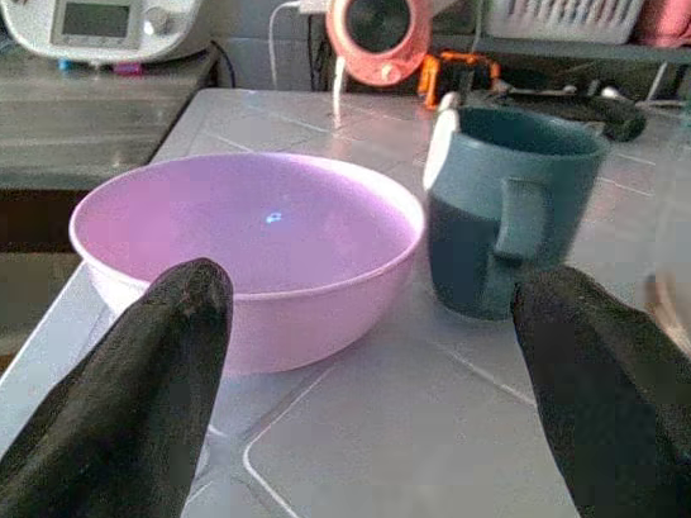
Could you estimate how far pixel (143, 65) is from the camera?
77.7 centimeters
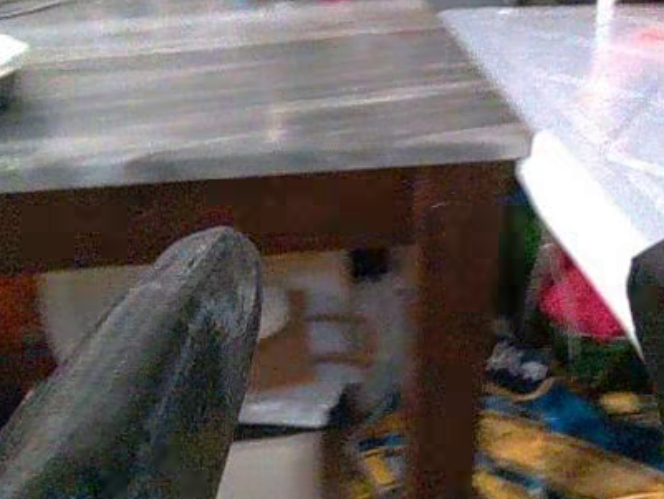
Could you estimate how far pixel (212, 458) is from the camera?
8.3 centimeters
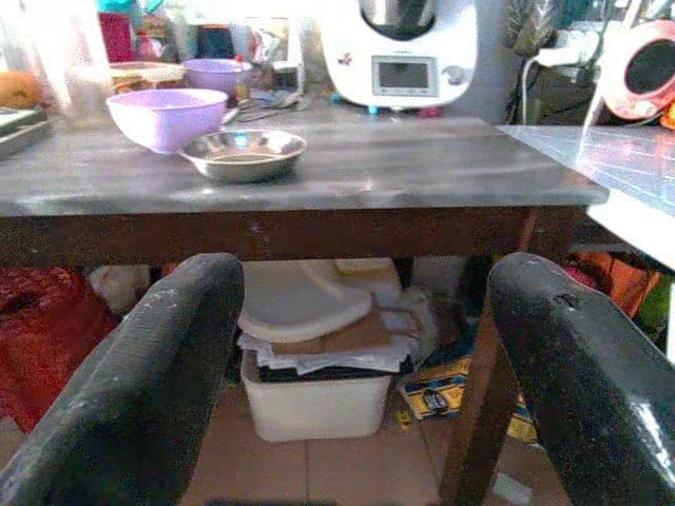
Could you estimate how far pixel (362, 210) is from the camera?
46.0 centimeters
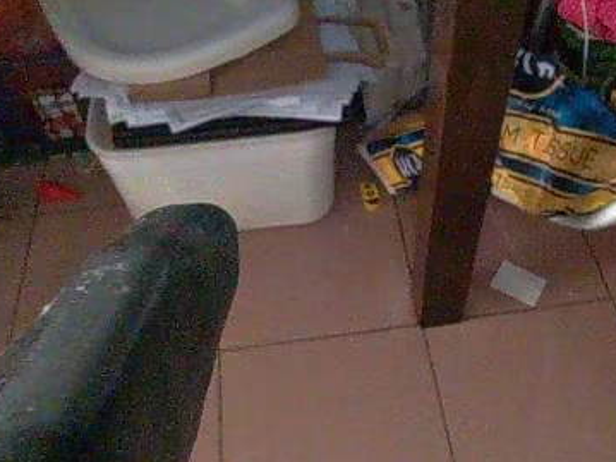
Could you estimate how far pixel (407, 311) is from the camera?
98.3 centimeters
